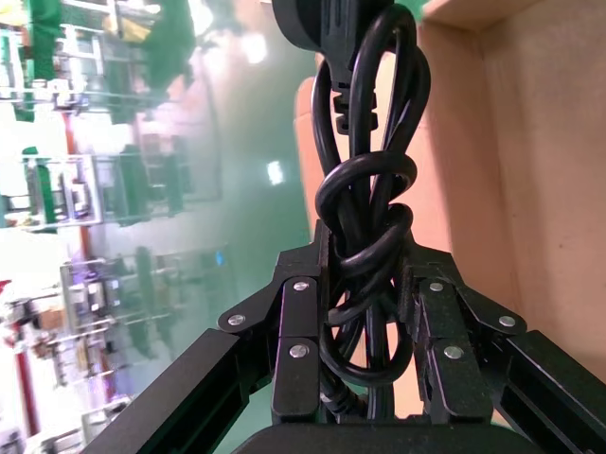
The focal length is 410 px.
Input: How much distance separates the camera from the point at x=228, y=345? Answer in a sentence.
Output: The distance between the lens and the point at x=228, y=345 is 10.1 centimetres.
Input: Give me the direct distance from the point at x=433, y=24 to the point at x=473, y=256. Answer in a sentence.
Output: A string stretched from the point at x=433, y=24 to the point at x=473, y=256 would measure 14.3 centimetres.
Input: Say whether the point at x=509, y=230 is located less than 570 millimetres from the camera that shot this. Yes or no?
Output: Yes.
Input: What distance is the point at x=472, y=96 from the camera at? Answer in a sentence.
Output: From the lens, the point at x=472, y=96 is about 24.9 centimetres away.
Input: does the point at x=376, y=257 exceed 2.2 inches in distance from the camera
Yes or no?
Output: Yes.
